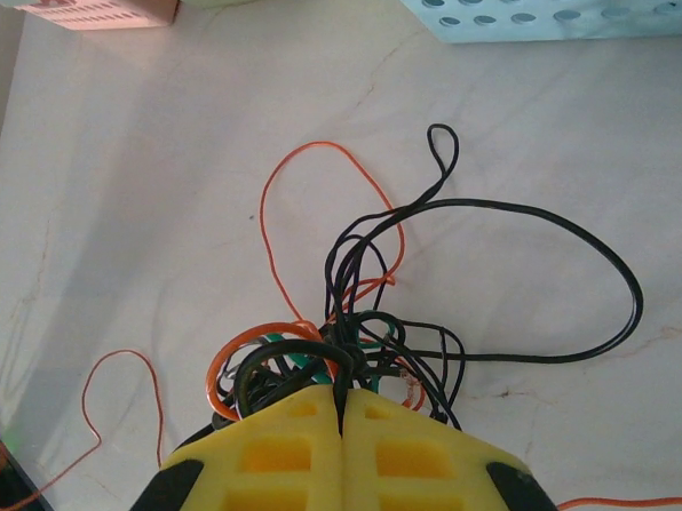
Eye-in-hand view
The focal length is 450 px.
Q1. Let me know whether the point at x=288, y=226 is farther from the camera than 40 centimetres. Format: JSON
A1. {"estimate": false}

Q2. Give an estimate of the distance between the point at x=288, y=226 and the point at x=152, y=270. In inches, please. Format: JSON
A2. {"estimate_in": 5.2}

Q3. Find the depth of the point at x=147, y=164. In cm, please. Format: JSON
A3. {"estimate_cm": 34.3}

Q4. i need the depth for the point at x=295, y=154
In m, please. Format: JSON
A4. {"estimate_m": 0.251}

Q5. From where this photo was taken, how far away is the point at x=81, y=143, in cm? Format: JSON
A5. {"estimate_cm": 41.5}

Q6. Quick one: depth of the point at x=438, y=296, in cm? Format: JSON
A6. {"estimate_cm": 19.2}

